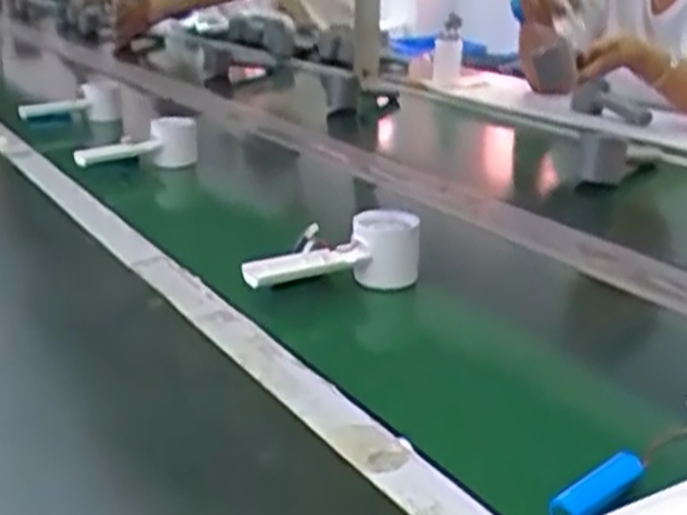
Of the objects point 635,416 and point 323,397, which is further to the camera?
point 635,416

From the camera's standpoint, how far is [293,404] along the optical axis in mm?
585

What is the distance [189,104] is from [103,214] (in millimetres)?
636

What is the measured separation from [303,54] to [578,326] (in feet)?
3.070

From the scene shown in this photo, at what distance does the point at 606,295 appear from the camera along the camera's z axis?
1349 mm

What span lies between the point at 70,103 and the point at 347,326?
2.121ft

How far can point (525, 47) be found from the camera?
154.4cm

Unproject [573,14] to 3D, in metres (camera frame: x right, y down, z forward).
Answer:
(0.361, -0.379, 1.463)

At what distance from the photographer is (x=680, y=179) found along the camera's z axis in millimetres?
1237

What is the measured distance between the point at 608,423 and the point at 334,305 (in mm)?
830

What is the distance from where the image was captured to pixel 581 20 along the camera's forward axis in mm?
1476

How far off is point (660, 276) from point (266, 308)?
34.0 cm

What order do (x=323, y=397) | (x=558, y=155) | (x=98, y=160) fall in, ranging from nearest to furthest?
1. (x=323, y=397)
2. (x=98, y=160)
3. (x=558, y=155)

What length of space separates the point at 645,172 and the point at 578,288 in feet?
0.718

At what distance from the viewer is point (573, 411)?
146.1 centimetres

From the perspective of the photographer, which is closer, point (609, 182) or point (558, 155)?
point (609, 182)

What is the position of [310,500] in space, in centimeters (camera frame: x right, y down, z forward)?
(-1.8, 13.1, 50.5)

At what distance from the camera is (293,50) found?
1.967 m

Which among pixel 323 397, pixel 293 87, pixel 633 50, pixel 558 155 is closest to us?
pixel 323 397

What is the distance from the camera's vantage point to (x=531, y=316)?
1339 mm

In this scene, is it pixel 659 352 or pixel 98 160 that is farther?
pixel 659 352

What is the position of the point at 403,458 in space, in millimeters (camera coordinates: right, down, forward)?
(35, 118, 548)

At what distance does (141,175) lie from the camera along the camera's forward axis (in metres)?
1.123
